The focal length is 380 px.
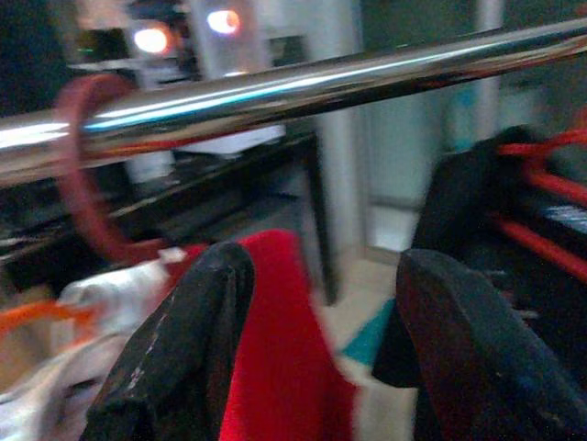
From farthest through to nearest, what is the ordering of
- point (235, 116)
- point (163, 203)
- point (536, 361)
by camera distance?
1. point (163, 203)
2. point (235, 116)
3. point (536, 361)

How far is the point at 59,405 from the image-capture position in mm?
184

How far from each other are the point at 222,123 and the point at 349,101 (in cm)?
5.7

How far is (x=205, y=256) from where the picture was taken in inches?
3.50

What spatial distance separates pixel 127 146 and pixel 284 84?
2.59 inches

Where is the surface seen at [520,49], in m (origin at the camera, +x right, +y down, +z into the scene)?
(0.108, -0.082, 0.179)

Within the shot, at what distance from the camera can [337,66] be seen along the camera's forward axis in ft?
0.515

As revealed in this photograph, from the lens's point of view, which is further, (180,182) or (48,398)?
(180,182)

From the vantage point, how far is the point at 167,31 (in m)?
0.883

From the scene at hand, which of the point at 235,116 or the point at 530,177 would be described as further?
the point at 530,177

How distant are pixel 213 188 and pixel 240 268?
82.4cm

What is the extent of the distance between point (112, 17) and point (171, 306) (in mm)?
980

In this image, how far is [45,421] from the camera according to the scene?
0.176m

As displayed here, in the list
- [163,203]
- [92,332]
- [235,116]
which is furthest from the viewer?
[163,203]

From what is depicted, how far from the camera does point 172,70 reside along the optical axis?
0.902m

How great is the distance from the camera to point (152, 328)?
6.6 centimetres

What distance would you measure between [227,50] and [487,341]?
98.0 cm

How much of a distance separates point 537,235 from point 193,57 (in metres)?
0.869

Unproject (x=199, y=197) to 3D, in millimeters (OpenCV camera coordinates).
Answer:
(-227, -51, 868)

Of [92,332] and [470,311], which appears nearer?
[470,311]

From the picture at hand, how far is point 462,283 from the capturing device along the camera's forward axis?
0.076m

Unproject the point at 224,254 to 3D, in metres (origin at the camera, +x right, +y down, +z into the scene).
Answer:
(-0.017, 0.009, 0.089)

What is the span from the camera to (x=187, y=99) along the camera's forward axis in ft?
0.462
